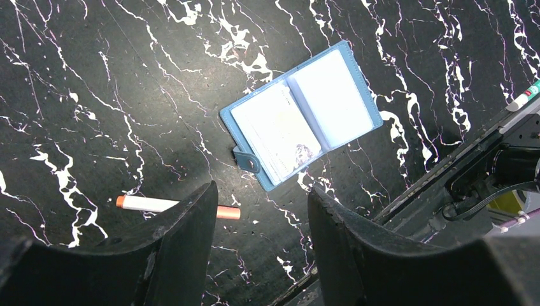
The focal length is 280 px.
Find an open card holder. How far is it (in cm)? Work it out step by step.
Pixel: (302, 115)
Endpoints: (235, 156), (364, 82)
Size in the image = √((364 − 235)² + (156 − 82)²) = 149 px
True size ≈ 16.2 cm
Depth = focal length × true size / size in the image = 280 × 16.2 / 149 = 30.4 cm
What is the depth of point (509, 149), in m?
0.389
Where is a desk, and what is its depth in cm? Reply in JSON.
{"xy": [96, 76], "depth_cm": 25.5}
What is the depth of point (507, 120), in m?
0.412
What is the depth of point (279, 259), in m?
0.326
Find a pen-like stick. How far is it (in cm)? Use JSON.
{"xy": [146, 203], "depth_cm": 27.0}
